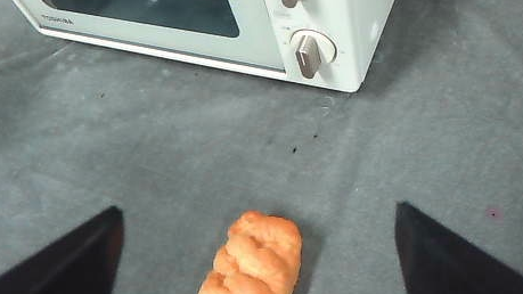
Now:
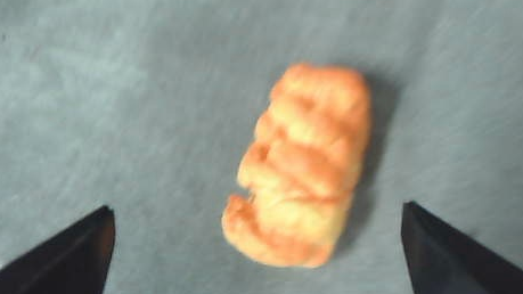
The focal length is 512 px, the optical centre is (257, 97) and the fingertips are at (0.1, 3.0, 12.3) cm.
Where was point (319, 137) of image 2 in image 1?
[264, 270]
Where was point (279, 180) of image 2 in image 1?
out of view
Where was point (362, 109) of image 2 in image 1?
[297, 251]
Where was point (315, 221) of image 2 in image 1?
out of view
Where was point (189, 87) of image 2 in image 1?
[157, 219]
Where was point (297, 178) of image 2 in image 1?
out of view
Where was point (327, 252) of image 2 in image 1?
out of view
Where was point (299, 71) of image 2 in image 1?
[252, 215]
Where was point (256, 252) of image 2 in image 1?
out of view
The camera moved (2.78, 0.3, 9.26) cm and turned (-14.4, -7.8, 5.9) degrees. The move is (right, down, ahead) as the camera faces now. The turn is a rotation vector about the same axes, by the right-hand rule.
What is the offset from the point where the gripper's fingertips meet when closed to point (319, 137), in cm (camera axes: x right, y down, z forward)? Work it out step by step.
Match in image 1: (264, 270)
Lens distortion: small
With the camera's turn undone = (264, 270) rotated by (14.4, 7.8, -5.9) degrees = (343, 131)
Parallax in x = 343 − 319 = 24 px
Pixels from centre = 343 − 257 = 86 px
Depth = (focal length × move right − pixels from centre × move ahead) / parallax = (512 × 2.78 − 86 × 9.26) / 24 = (1423.36 − 796.36) / 24 = 627 / 24 = 26.1 cm
Right of the camera = (x − centre x) × depth / focal length = (319 − 257) × 26.1 / 512 = 3.2 cm
Down from the camera = (y − centre y) × depth / focal length = (137 − 97) × 26.1 / 512 = 2.0 cm
From the fingertips = (right, down, depth) − fingertips = (3.2, 2.0, 26.1) − (0.1, 3.0, 12.3) = (3.1, -1.0, 13.8) cm
If I closed now, would that point be between the fingertips? no
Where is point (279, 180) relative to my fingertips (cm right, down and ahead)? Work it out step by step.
Match in image 1: out of view, so can't triangulate
Depth ≈ 25.2 cm
Right of the camera = (x − centre x) × depth / focal length = (279 − 257) × 25.2 / 512 = 1.1 cm
Down from the camera = (y − centre y) × depth / focal length = (180 − 97) × 25.2 / 512 = 4.1 cm
From the fingertips = (right, down, depth) − fingertips = (1.1, 4.1, 25.2) − (0.1, 3.0, 12.3) = (1.0, 1.1, 12.9) cm
If I closed now, would that point be between the fingertips? no
